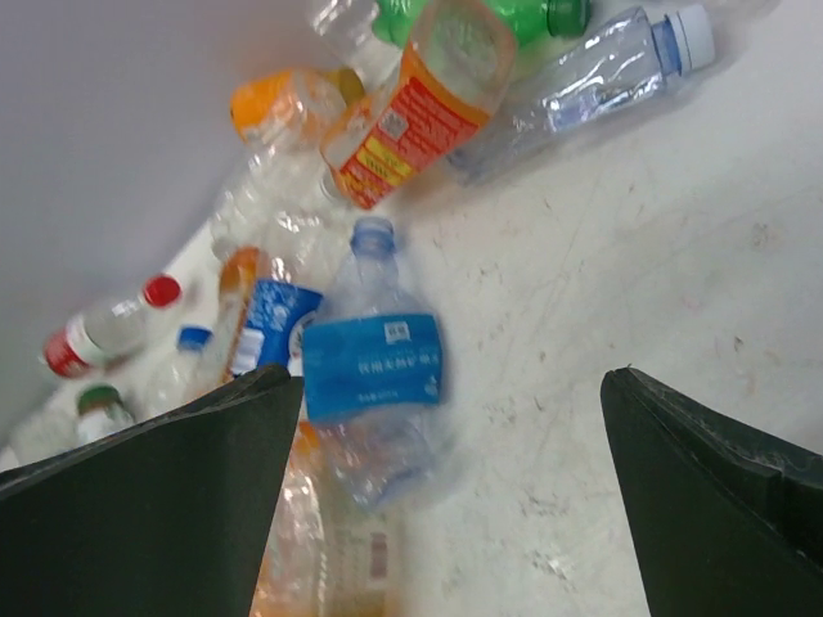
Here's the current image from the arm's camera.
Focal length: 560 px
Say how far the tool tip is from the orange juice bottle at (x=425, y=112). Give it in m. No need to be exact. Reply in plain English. Straight-line range from the fingertips to the orange juice bottle at (x=425, y=112): 0.21m.
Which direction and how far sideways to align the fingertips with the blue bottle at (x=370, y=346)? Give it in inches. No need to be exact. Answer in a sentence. The left-right offset of the blue bottle at (x=370, y=346) with respect to the end effector is 2in left.
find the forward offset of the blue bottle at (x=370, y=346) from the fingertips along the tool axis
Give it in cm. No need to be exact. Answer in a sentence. Counting only the direction the gripper points, the blue bottle at (x=370, y=346) is ahead of the jaw tips by 13cm.
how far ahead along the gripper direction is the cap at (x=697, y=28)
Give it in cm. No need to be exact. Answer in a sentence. To be level with the cap at (x=697, y=28), the gripper must still advance 22cm.
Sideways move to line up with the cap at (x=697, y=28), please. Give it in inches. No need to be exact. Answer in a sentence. The left-right offset of the cap at (x=697, y=28) with respect to the end effector is 5in right.
